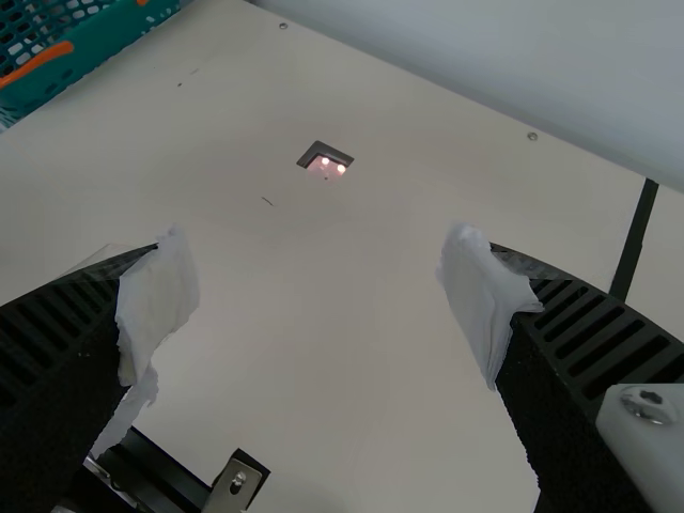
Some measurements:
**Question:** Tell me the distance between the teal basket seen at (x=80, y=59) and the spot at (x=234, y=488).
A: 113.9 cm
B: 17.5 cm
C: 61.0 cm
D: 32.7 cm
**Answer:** C

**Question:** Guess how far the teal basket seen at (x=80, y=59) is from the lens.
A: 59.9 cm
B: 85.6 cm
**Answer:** A

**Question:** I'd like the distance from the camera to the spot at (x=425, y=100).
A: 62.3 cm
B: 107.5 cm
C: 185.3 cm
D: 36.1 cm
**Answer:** A

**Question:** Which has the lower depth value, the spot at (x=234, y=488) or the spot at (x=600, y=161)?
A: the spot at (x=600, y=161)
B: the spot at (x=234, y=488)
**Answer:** B

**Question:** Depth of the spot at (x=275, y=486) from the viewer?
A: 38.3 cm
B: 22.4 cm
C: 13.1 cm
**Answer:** A

